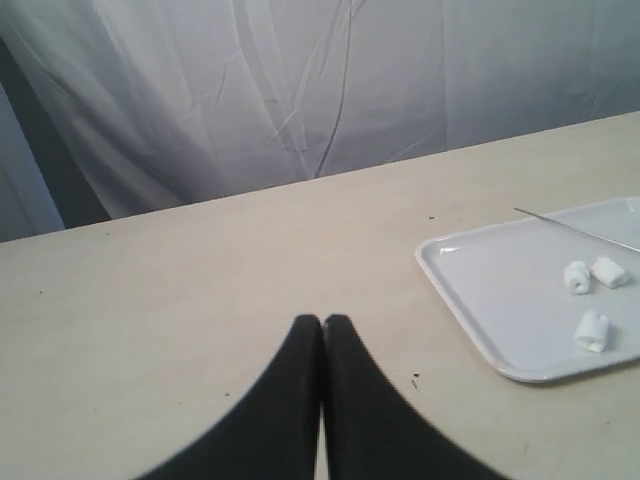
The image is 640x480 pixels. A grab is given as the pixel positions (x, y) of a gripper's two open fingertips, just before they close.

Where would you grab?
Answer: [[566, 261], [587, 305]]

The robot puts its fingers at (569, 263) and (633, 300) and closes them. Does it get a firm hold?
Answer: No

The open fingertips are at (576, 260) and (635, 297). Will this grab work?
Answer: Yes

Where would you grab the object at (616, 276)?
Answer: [[575, 260], [639, 296]]

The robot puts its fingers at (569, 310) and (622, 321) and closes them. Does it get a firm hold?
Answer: No

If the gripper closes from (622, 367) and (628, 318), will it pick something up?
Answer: No

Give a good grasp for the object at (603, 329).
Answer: [[561, 325], [624, 339]]

